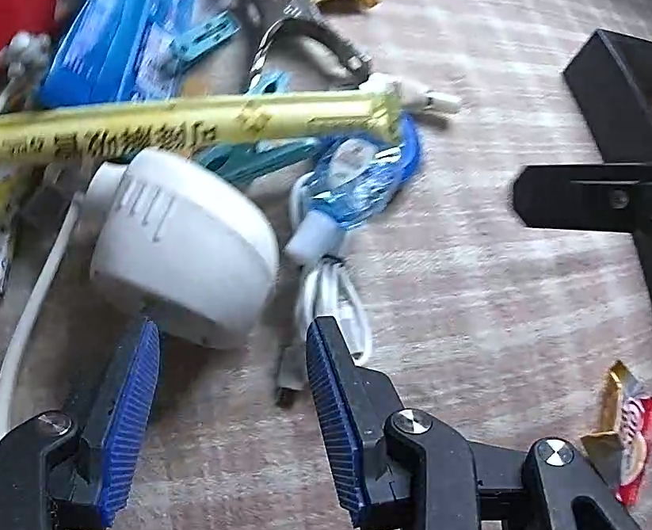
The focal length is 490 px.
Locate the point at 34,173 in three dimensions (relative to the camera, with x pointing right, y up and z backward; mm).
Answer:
(-118, 35, -171)

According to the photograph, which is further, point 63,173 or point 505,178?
point 505,178

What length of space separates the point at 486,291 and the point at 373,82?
4.57 inches

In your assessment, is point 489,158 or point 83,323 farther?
point 489,158

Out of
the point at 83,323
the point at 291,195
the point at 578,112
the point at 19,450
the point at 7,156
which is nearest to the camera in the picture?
the point at 19,450

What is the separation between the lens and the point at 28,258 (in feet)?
0.55

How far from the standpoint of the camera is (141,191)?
0.451 feet

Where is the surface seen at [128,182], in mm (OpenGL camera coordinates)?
(-60, 25, -139)

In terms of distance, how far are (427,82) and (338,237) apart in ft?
0.42

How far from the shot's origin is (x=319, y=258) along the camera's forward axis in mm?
176

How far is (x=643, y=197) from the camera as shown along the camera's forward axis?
0.337 feet

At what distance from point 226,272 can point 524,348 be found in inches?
5.87

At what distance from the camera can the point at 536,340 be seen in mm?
218

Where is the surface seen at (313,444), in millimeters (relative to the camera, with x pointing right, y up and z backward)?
(-3, -68, -178)

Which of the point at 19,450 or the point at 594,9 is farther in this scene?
the point at 594,9

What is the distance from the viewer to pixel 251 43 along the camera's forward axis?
229mm

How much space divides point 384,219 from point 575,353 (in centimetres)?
12.1

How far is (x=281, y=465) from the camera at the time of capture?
172 millimetres

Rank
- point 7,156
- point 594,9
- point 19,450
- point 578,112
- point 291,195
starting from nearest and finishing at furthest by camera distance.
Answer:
point 19,450 → point 7,156 → point 291,195 → point 578,112 → point 594,9

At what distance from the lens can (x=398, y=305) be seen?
0.20 m

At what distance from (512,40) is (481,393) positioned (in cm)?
22.9

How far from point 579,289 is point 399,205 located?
11.1cm

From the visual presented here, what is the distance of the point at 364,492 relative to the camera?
0.08 meters
